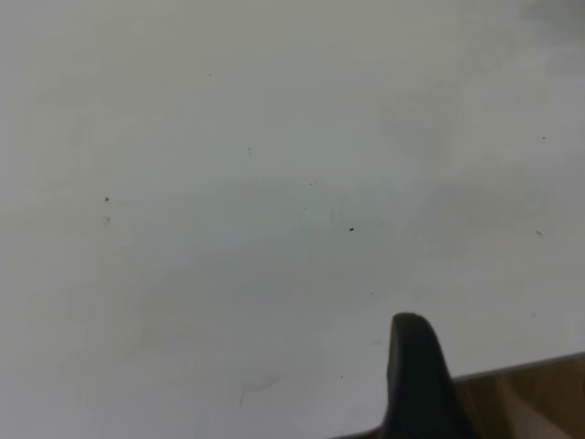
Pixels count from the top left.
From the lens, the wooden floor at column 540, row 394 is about 41.0 cm away.
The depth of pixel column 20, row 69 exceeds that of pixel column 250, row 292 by 10.3 cm.
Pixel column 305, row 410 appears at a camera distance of 40.0 cm.
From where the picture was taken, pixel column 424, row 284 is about 44.4 cm away.
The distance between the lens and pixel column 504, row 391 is 40.8 cm.
